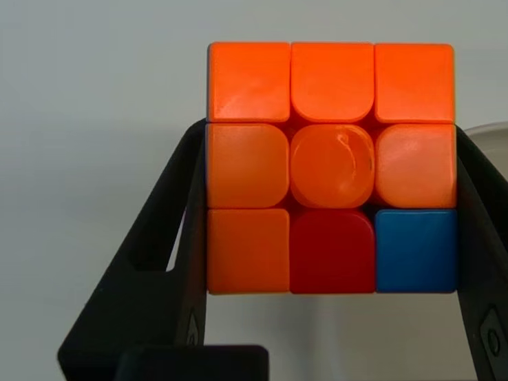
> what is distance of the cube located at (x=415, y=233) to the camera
10.4 centimetres.
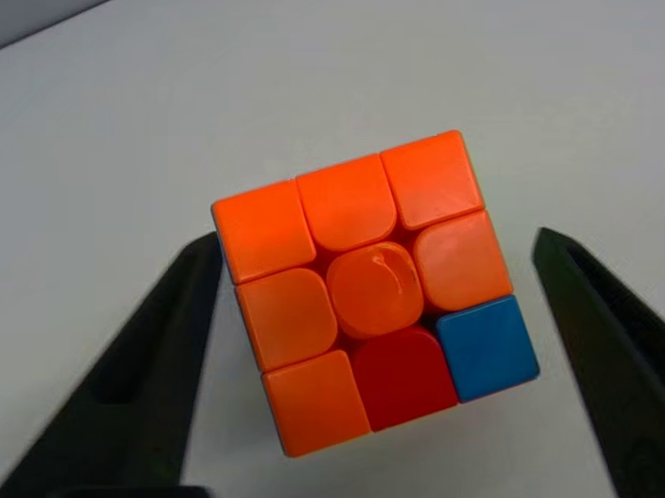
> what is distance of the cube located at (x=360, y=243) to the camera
10.4 centimetres.
